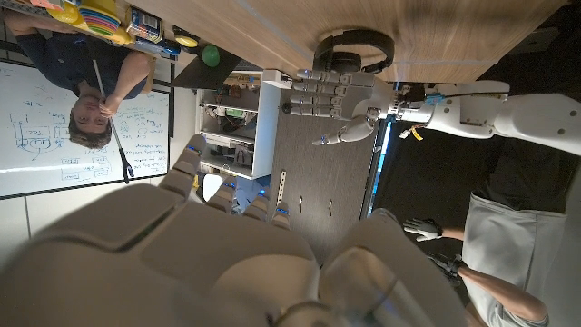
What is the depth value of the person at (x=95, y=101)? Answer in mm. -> 1169 millimeters
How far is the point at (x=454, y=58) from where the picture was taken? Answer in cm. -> 46.8 centimeters
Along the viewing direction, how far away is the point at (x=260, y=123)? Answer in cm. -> 173.2 centimeters
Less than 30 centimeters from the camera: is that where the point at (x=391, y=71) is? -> no
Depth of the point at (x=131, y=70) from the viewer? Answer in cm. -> 105.2 centimeters
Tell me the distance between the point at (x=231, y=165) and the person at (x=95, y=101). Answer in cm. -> 110.5 centimeters
